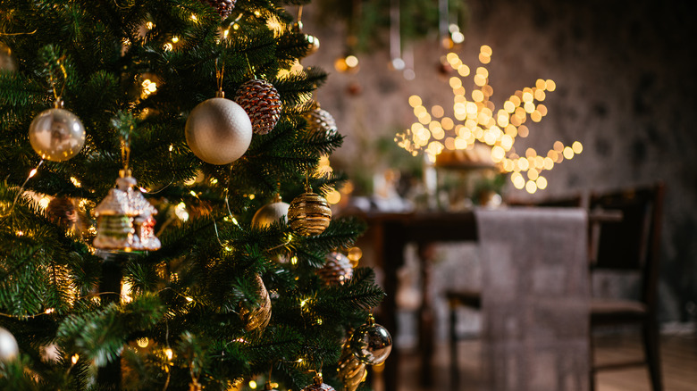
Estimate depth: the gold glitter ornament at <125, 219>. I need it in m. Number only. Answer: 0.717
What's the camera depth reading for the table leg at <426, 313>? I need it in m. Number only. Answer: 2.742
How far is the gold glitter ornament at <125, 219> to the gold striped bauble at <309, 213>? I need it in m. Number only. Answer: 0.237
